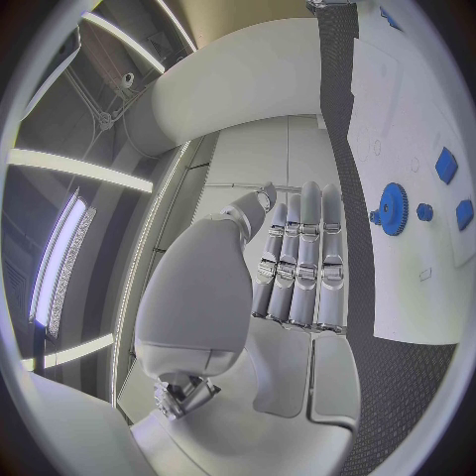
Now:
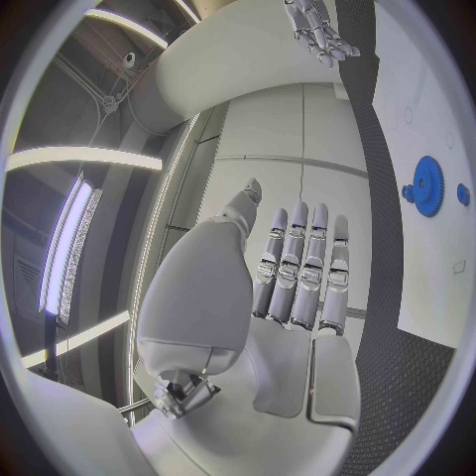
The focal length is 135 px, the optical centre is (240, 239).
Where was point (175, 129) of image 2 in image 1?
[166, 153]
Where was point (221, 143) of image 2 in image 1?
[211, 170]
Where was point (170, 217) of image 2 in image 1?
[157, 240]
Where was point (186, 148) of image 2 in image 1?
[177, 172]
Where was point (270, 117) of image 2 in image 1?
[257, 147]
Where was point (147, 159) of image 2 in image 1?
[137, 180]
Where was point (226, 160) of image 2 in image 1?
[215, 187]
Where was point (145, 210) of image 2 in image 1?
[133, 231]
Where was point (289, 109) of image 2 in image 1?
[275, 140]
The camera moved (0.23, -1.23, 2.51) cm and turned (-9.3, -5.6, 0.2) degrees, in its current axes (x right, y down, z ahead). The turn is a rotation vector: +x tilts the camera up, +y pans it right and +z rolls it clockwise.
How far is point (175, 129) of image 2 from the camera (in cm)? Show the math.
Match in image 1: (166, 153)
Lens distortion: too large to triangulate
Depth by eye ~ 161.2 cm
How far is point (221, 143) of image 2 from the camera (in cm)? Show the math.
Match in image 1: (211, 170)
Lens distortion: too large to triangulate
Depth by eye ~ 131.3 cm
